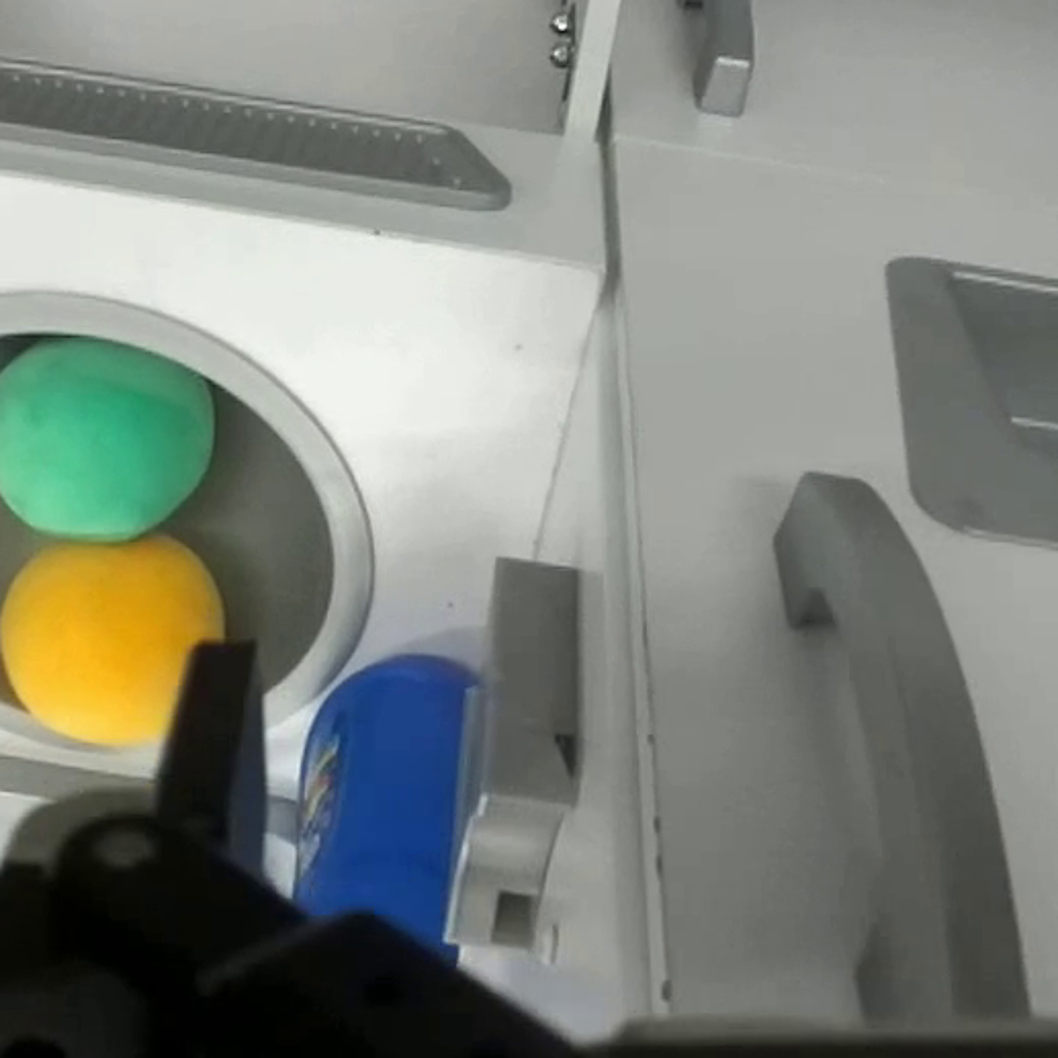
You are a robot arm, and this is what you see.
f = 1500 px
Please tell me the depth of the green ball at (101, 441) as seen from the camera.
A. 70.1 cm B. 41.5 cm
B
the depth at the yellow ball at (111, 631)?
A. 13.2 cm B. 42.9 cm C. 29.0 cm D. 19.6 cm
B
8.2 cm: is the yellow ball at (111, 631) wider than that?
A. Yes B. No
B
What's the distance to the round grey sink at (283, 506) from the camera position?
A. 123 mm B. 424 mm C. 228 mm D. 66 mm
B
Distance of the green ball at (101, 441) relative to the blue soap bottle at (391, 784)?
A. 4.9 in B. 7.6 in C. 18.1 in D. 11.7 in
A
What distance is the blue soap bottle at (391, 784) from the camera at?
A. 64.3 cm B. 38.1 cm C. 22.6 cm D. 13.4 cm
B
